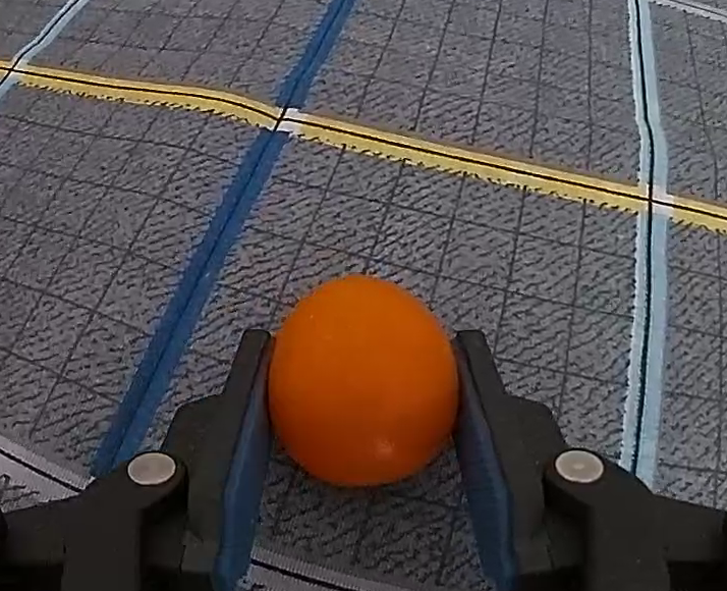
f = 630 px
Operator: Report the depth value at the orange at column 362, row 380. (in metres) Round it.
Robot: around 0.10 metres
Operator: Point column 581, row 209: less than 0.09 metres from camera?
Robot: no
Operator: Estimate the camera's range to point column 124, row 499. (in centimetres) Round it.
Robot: around 8 centimetres
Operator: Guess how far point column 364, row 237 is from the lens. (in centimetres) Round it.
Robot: around 15 centimetres
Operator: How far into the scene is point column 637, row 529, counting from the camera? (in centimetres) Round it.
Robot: around 7 centimetres
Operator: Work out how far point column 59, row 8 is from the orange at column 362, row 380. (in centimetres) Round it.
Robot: around 19 centimetres
